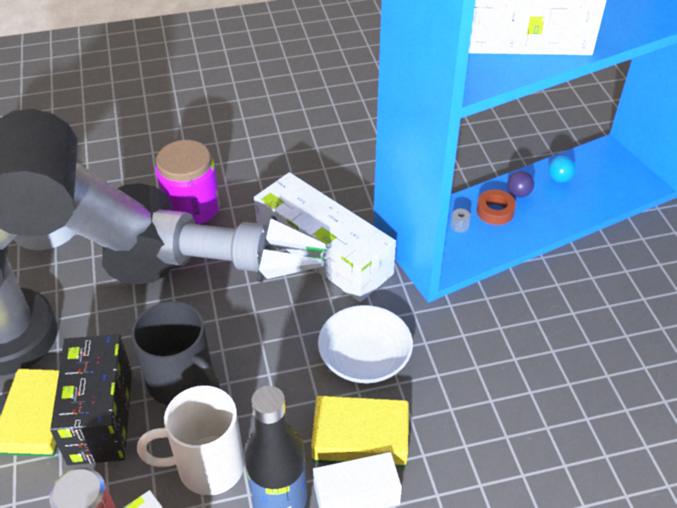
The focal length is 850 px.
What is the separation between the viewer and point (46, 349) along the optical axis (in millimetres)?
1089

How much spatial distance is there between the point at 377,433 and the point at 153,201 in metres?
0.44

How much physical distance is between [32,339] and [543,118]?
875 millimetres

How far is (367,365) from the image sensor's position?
3.533ft

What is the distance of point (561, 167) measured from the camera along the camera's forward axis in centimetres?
126.2

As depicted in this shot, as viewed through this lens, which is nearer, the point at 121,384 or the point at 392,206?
the point at 121,384

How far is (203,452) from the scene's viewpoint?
0.89 meters

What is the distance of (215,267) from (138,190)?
5.93 inches

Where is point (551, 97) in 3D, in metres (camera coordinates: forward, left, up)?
(1.457, -0.366, 0.268)

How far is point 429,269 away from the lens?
3.637 feet

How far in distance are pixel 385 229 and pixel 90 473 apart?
1.772 feet

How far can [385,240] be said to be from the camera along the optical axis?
3.722 feet

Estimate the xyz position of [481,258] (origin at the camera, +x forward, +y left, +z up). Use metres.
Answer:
(1.186, -0.201, -0.007)

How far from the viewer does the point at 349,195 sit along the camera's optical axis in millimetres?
1295

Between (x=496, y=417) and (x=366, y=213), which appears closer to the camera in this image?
(x=496, y=417)

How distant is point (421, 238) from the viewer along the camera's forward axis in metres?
1.10

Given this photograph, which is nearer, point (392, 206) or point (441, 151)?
point (441, 151)

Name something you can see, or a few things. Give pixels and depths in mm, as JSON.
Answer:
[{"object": "bowl", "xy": [365, 344], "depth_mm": 1099}, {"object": "sponge", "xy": [29, 415], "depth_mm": 1003}, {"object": "gear", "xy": [460, 220], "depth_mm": 1203}]
